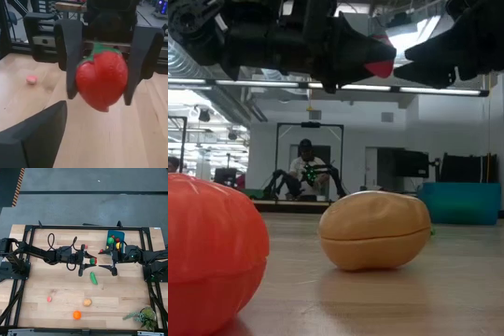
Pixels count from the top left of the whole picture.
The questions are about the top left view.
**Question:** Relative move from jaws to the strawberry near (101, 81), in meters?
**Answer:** 0.010 left, then 0.017 up, then 0.014 forward

